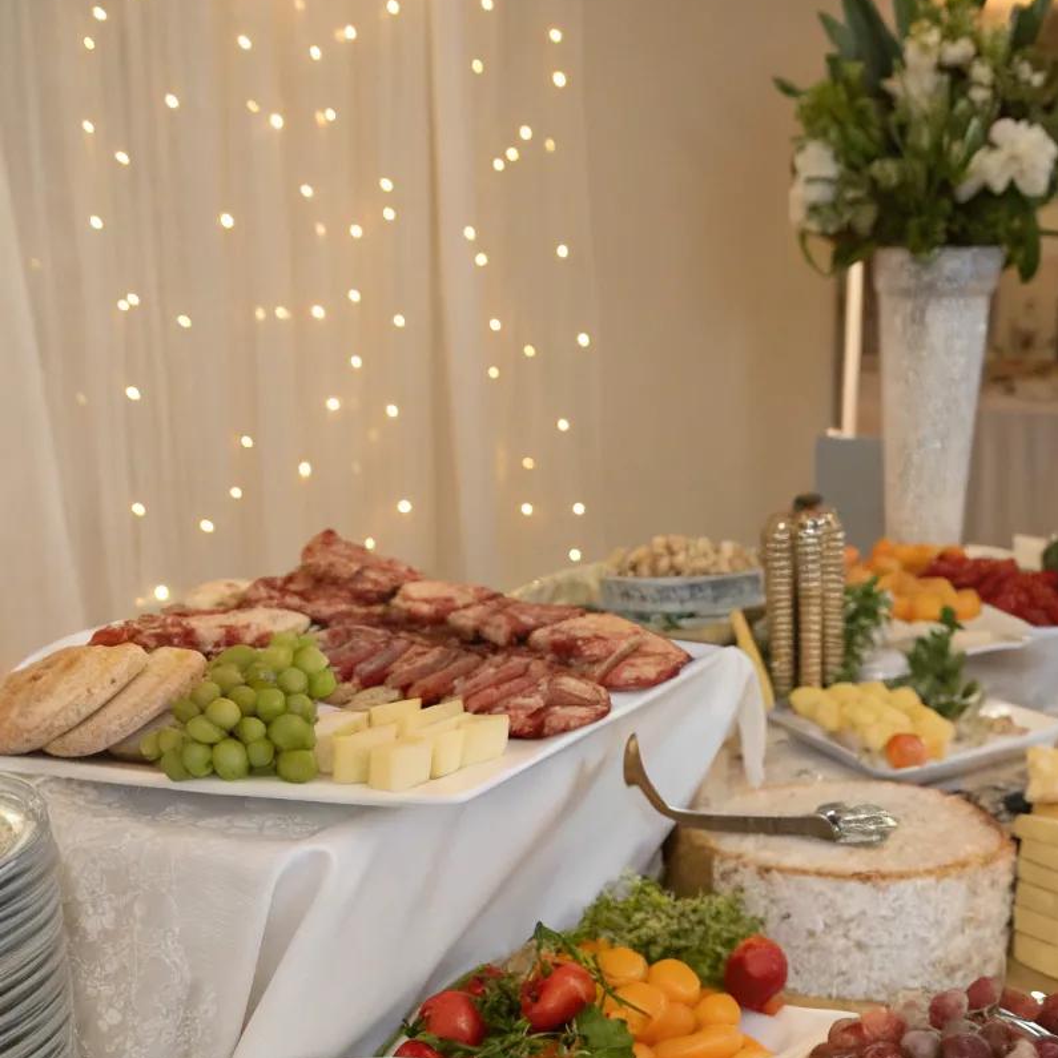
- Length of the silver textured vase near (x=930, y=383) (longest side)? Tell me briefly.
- About 1.2 feet.
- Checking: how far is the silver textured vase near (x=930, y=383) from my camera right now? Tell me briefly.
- 10.6 feet.
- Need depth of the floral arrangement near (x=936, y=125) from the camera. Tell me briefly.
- Maybe 10.0 feet.
